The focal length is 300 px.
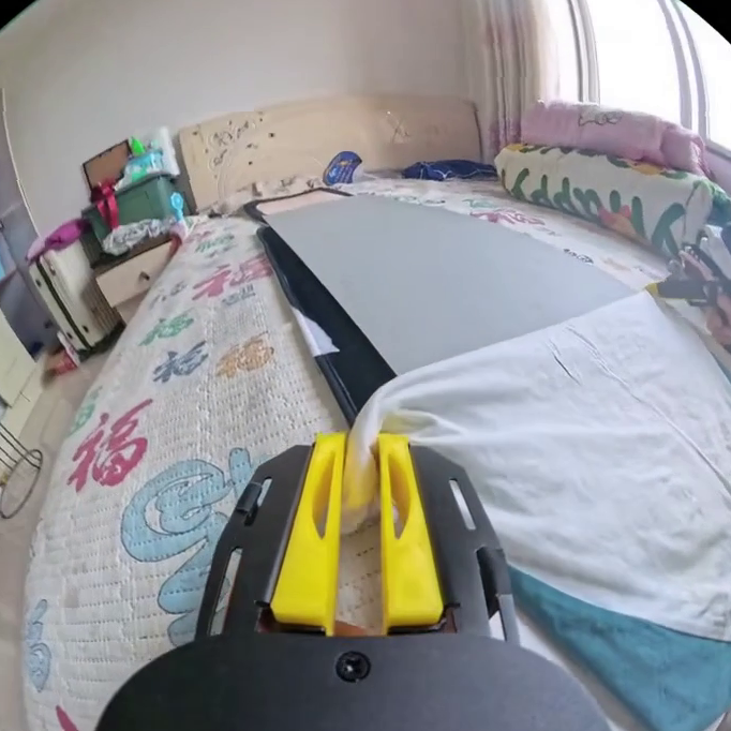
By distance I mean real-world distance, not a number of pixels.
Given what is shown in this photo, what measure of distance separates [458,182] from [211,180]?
5.294ft

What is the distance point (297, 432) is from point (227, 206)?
184.3 cm

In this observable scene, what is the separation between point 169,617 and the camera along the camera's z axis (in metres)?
0.130

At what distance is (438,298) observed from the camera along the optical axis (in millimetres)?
396

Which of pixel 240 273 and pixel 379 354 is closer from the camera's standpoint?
pixel 379 354

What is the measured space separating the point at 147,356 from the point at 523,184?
64.33 inches

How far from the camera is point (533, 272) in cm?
45.8

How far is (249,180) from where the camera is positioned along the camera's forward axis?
1.845 meters

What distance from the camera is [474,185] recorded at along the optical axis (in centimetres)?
162.3

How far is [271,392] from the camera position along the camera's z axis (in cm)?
29.4

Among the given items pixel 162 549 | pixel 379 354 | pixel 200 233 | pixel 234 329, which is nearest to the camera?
pixel 162 549

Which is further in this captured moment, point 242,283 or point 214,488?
point 242,283

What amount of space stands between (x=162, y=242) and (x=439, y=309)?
175.1cm

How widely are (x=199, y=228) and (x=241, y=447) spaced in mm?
1639

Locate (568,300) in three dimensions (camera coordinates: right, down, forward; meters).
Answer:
(0.293, -0.108, 0.383)

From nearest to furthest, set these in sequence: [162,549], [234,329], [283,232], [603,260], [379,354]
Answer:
[162,549], [379,354], [234,329], [603,260], [283,232]

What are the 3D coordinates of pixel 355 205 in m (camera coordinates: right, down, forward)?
(-0.038, -0.631, 1.112)

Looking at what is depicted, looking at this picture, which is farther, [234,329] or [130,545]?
[234,329]

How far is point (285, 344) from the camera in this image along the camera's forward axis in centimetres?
36.1

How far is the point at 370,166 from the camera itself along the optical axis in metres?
2.078

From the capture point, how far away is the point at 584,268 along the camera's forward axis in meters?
0.490

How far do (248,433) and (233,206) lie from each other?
179.1 cm

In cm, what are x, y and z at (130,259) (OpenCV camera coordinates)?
(-130.3, -66.7, 136.4)
